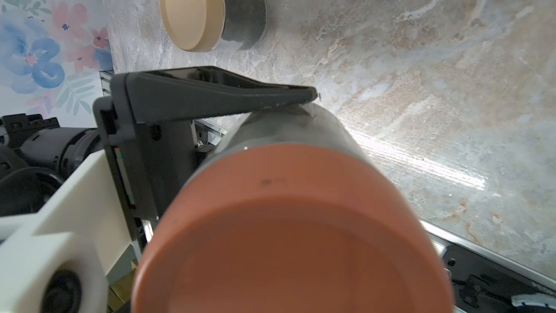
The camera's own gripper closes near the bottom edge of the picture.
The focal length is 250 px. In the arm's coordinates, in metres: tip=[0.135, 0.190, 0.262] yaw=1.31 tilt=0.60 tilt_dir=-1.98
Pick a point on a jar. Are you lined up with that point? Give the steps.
Jar: at (213, 2)
Going straight down, the gripper lands at: (399, 137)
Gap right in the picture: about -0.178 m
Gap up in the picture: about 0.129 m
Picture right, in the arm's axes = (cos(yaw), sin(yaw)) = (cos(1.31), sin(1.31)) = (0.258, 0.966)
Picture up, in the arm's axes = (-sin(yaw), cos(yaw)) = (-0.966, 0.258)
Move = gap right * picture right + gap up * picture up = -0.178 * (0.258, 0.966) + 0.129 * (-0.966, 0.258) = (-0.171, -0.139) m
New position = tip + move = (0.135, 0.190) + (-0.171, -0.139) = (-0.036, 0.051) m
Length of the move = sqrt((-0.171)^2 + (-0.139)^2) = 0.220 m
Lined up (within 0.02 m)? 0.220 >= 0.02, so no
